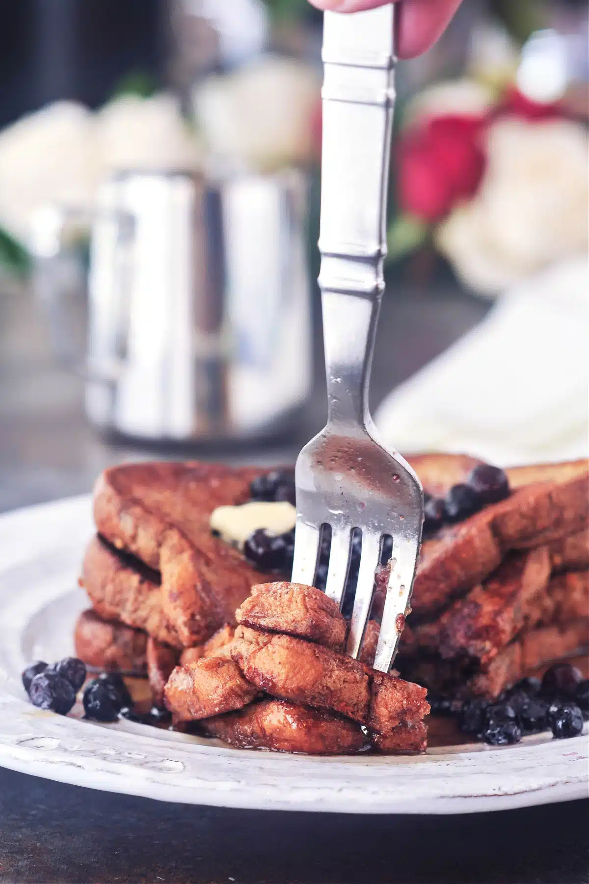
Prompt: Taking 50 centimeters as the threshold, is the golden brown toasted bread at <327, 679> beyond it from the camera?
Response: No.

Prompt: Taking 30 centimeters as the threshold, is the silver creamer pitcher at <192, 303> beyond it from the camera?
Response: Yes.

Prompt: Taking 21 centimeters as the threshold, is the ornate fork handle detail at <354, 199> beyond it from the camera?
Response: Yes.

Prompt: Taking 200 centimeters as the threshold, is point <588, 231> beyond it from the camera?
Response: No.

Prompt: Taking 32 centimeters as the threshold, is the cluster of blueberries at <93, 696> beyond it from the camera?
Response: Yes.

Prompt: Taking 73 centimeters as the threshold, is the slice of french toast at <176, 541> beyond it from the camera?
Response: No.

